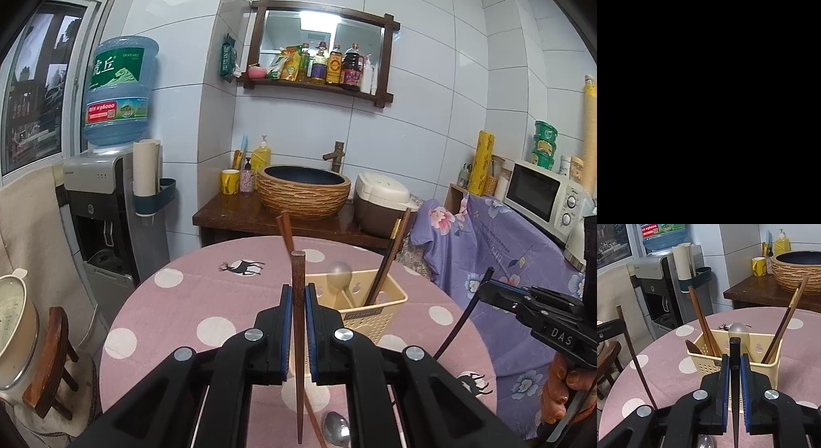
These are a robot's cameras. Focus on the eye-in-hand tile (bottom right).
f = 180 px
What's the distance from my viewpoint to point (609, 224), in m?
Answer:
0.869 m
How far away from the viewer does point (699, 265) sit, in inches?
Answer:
38.3 in
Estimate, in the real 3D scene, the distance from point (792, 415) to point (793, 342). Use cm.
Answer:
46.4 cm
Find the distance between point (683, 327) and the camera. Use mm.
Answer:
692 mm
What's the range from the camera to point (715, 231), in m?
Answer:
0.813 m
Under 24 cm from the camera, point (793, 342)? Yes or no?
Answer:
no
